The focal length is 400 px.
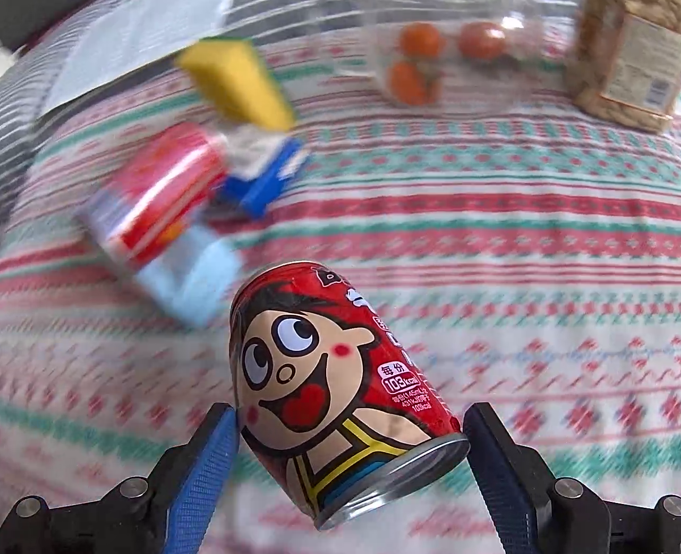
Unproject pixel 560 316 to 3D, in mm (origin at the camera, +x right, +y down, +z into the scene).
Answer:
(112, 19, 179)

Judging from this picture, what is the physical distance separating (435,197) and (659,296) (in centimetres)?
14.7

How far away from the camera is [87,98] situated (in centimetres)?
37.8

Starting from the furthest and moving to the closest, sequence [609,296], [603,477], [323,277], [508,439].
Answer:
[609,296] → [603,477] → [323,277] → [508,439]

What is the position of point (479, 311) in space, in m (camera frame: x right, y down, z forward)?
(0.070, 0.017, 0.190)

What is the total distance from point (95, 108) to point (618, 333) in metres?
0.54

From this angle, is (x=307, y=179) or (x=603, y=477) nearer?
(x=603, y=477)

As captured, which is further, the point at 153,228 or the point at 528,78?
the point at 528,78

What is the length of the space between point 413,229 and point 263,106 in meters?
0.13

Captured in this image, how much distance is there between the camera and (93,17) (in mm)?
577

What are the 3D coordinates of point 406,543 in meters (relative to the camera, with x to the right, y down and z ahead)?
(0.029, 0.117, 0.145)

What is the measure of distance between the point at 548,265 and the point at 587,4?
0.698ft

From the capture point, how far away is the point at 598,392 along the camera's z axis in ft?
0.51

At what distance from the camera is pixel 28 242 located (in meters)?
0.32

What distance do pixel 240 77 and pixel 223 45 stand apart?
0.03 metres

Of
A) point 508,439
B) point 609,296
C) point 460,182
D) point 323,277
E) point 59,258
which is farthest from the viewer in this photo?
point 59,258

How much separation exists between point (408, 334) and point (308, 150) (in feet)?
0.49

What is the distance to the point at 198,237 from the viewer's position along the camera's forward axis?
8.35 inches

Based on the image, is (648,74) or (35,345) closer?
(648,74)

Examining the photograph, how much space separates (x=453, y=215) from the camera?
0.22 m

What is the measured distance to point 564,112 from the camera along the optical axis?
0.801ft

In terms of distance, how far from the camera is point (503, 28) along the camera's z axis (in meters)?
0.21

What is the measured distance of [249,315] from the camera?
10.4 cm
